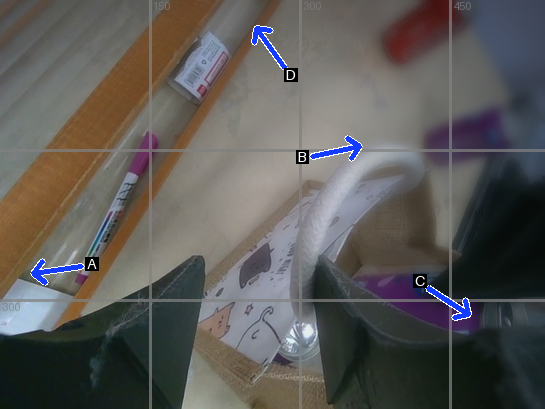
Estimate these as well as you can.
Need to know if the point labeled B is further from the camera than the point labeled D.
Yes
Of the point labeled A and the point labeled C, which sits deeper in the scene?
point labeled A
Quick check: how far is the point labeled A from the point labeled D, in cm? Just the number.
31.4
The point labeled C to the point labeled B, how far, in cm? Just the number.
30.7
